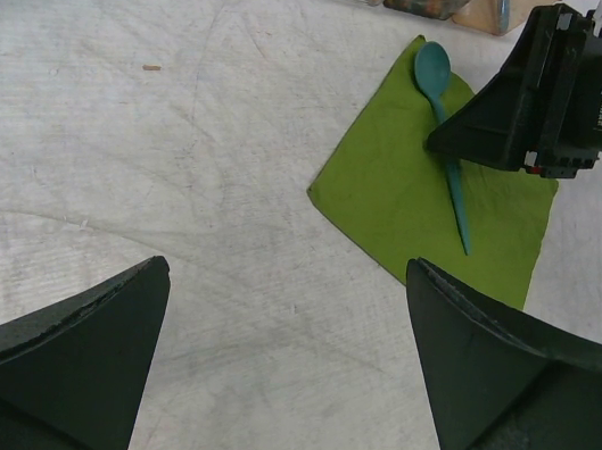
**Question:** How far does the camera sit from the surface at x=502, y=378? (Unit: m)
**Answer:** Depth: 0.078 meters.

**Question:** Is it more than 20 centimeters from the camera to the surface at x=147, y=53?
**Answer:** yes

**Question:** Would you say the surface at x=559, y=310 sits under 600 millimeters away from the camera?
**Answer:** yes

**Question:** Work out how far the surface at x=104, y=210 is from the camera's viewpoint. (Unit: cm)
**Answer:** Depth: 23.9 centimeters.

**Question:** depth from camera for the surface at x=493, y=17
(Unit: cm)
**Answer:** The camera is 41.3 centimeters from the surface at x=493, y=17.

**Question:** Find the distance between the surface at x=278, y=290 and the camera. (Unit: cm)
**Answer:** About 27.3 centimeters.

